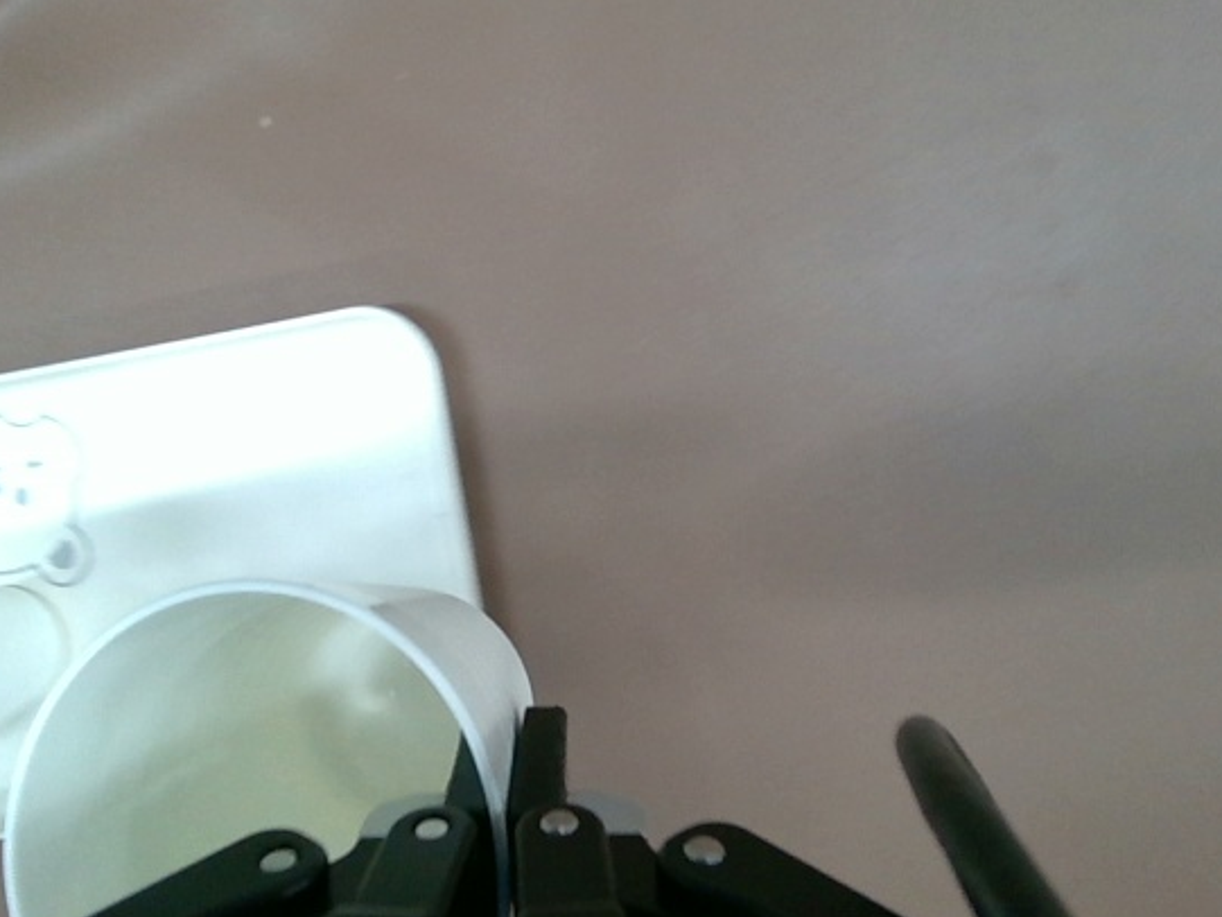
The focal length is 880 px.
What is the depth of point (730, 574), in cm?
36.2
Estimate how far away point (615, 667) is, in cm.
37.3
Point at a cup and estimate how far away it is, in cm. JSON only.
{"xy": [242, 708], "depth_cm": 18.7}
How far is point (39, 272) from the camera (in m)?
0.402
